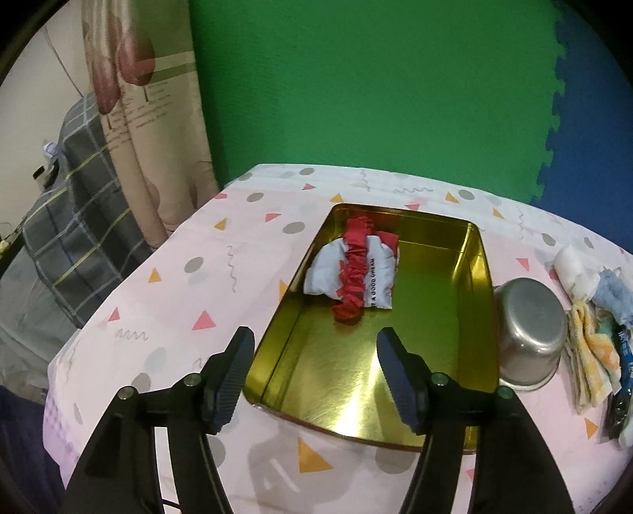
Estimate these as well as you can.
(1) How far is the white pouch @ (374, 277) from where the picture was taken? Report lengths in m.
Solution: Its depth is about 0.236 meters.
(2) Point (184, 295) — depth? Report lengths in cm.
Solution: Around 27.7 centimeters.
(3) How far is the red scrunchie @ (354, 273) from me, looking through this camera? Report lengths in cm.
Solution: I'd estimate 23.8 centimeters.
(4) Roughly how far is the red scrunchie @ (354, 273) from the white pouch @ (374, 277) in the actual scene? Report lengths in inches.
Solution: It's about 0.8 inches.
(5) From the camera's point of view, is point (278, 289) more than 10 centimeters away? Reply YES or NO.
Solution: YES
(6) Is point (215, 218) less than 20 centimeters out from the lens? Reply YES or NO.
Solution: NO
